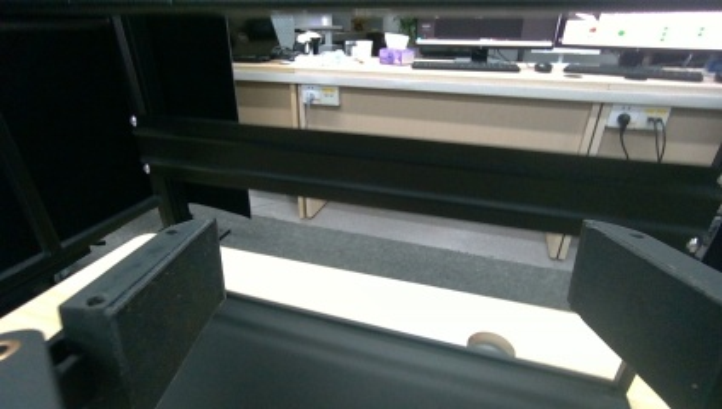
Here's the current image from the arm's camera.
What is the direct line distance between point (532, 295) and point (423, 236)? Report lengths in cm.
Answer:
56.0 cm.
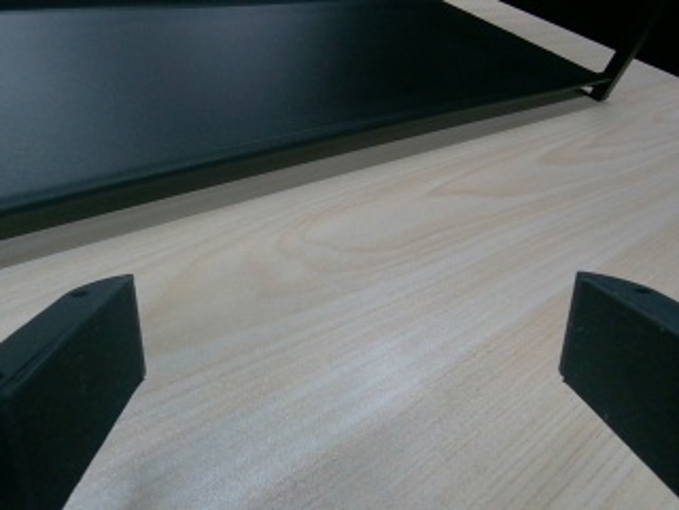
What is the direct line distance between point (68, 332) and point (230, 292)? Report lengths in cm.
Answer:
13.9 cm.
